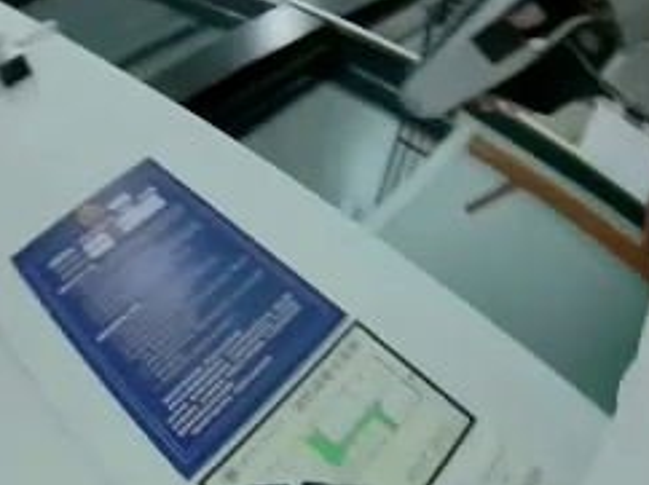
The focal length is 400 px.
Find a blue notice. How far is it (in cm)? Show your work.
Pixel: (194, 325)
Opposite edges: (96, 372), (245, 236)
Size in pixels = √((245 − 96)² + (372 − 236)²) = 202 px
True size ≈ 29.0 cm
Distance from the camera = focal length × true size ÷ size in pixels = 400 × 29.0 ÷ 202 = 57.4 cm
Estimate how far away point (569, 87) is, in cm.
20.3
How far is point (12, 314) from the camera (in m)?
0.545
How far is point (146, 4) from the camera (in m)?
1.925
